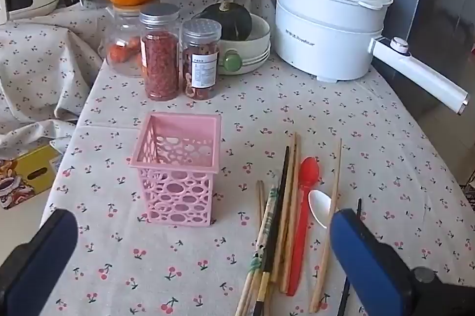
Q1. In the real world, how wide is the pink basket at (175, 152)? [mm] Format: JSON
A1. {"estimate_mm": 73}

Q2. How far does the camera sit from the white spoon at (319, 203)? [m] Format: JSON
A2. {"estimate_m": 0.338}

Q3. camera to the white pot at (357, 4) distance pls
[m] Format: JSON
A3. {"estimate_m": 0.415}

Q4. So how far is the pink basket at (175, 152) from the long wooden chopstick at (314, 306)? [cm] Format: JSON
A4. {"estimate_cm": 22.4}

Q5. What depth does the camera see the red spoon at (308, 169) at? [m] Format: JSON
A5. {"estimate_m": 0.371}

